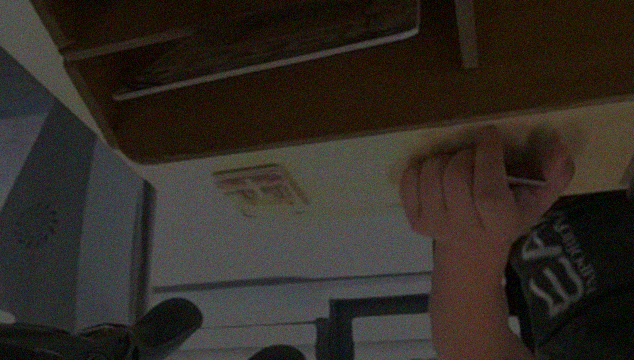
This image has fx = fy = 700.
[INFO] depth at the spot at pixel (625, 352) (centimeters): 83
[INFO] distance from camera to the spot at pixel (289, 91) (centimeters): 19
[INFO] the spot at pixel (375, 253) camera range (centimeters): 317
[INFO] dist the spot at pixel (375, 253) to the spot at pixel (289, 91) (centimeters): 302
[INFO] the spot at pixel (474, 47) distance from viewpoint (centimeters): 17
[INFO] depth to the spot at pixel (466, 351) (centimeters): 68
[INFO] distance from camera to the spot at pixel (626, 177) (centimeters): 56
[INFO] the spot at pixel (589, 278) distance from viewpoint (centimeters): 88
